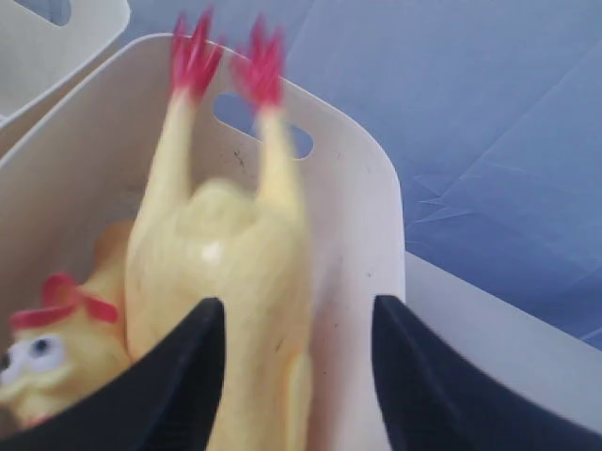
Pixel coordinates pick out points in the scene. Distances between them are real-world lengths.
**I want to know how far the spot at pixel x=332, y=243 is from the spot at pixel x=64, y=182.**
17.4 cm

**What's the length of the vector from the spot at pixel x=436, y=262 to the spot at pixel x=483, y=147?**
19.6 cm

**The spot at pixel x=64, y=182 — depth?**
22.9 cm

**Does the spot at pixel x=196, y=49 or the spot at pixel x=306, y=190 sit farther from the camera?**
the spot at pixel x=306, y=190

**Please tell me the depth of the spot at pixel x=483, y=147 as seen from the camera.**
51.8 cm

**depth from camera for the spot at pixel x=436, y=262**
64.9 cm

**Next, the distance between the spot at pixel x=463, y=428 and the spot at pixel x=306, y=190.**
28.6 cm

